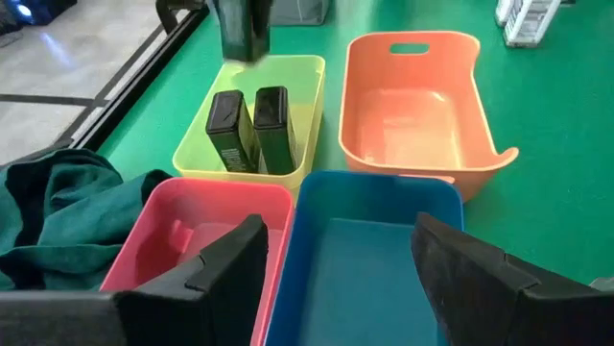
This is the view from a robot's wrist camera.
Select the object farther from the gripper's fingertips: the blue bin seen at [352, 302] or the yellow-green plastic bin seen at [293, 71]. yellow-green plastic bin
The yellow-green plastic bin seen at [293, 71] is fixed in place; which horizontal direction should the orange bin seen at [414, 133] be shifted to reach it? left
On the screen, which way vertically is the orange bin seen at [414, 133] from the blue bin seen at [352, 302]? Up or down? up
